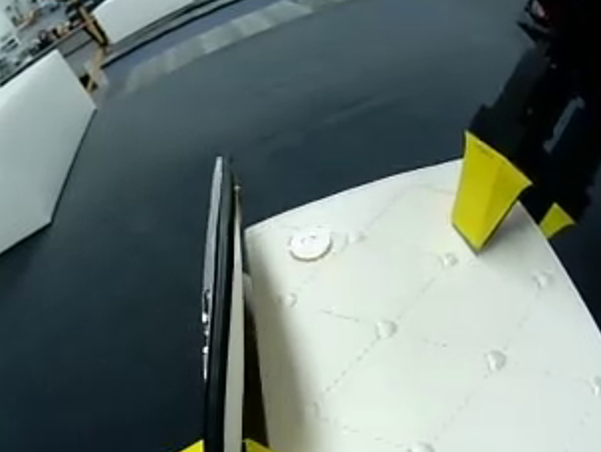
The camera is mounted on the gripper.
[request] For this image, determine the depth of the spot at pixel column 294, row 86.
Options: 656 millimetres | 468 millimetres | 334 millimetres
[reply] 468 millimetres
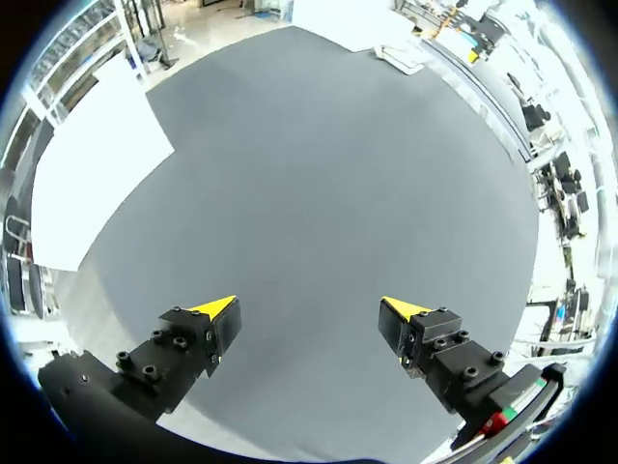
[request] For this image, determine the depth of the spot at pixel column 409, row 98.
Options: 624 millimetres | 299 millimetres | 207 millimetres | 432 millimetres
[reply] 432 millimetres
